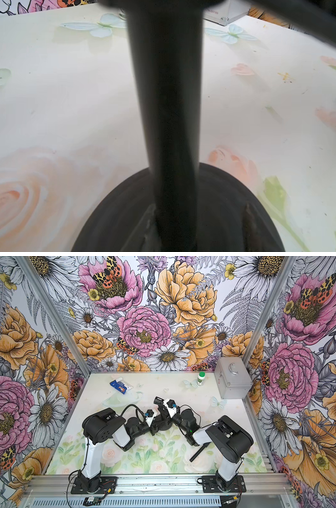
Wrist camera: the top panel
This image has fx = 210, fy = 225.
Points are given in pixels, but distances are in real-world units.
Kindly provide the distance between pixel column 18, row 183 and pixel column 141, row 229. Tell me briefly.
Close to 0.124 meters.

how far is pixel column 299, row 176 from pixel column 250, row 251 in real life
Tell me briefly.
Around 0.125 meters.

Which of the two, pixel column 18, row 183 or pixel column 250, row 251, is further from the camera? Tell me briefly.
The farther one is pixel column 18, row 183.

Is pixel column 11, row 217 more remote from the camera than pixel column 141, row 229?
Yes.

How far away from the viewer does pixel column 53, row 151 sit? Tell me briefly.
0.190 meters.

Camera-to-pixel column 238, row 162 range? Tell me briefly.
That's 0.183 meters.

